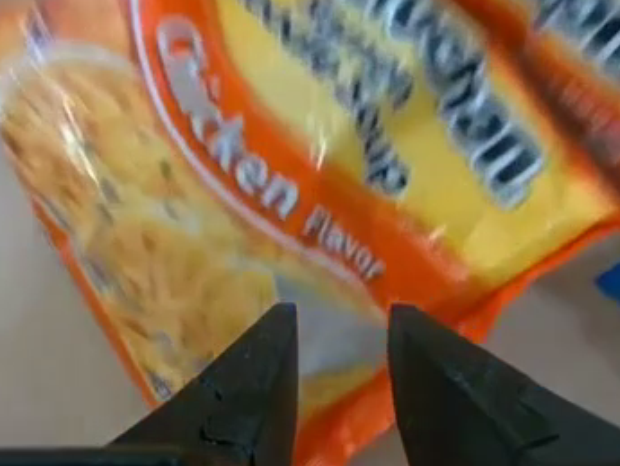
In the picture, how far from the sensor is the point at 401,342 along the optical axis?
3.71 inches

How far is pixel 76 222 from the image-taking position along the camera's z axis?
120mm

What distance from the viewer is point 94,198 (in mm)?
117

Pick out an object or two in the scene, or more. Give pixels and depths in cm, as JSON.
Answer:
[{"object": "orange chicken packet", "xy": [252, 188], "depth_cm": 11.4}]

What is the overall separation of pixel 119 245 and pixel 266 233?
31 mm

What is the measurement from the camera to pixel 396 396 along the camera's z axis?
99 mm

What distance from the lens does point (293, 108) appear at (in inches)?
4.52

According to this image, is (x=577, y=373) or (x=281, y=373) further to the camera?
(x=577, y=373)

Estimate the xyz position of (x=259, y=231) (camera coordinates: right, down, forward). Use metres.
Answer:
(-0.010, 0.000, 0.115)

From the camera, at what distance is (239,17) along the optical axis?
11.7 centimetres

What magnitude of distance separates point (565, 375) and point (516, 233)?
5.1cm

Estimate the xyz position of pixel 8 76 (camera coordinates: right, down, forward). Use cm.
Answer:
(-6.3, -3.3, 11.9)

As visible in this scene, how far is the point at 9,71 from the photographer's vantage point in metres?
0.12

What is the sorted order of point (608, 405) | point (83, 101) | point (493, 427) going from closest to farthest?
point (493, 427) < point (83, 101) < point (608, 405)

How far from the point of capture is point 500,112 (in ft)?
0.41

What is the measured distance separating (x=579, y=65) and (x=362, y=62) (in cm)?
5.0

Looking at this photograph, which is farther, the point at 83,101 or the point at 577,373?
the point at 577,373

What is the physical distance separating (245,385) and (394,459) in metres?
0.09
